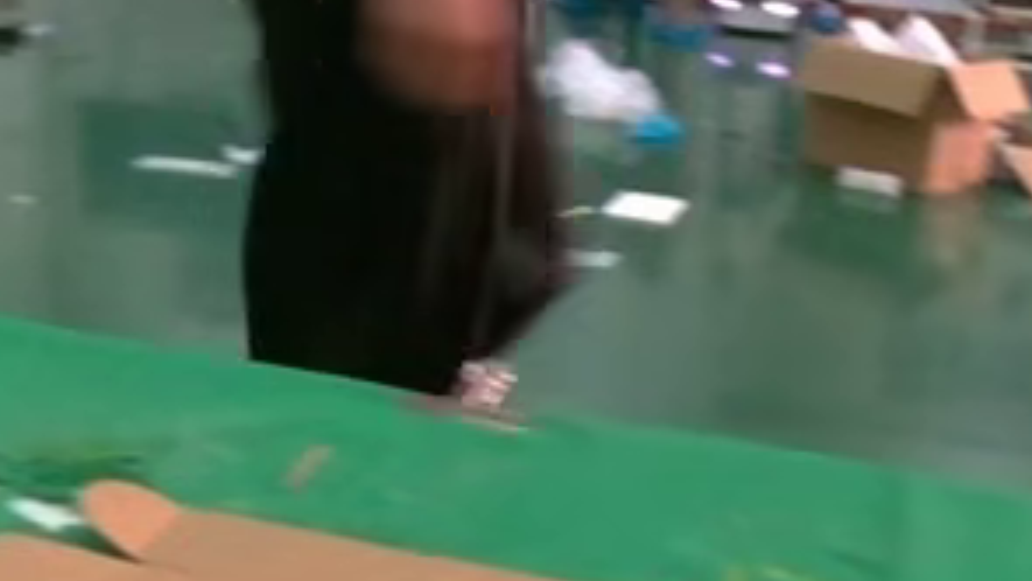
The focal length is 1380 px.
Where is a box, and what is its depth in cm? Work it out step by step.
Location: (904, 117)
Opposite edges: (808, 107), (995, 133)
Size in the image = √((995 − 808)² + (133 − 107)²) = 189 px
Physical size ≈ 55.9 cm
Depth = focal length × physical size ÷ size in the image = 1380 × 55.9 ÷ 189 = 408.2 cm
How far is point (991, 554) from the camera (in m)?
0.657
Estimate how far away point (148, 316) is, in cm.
275.5
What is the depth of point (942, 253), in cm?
359.8
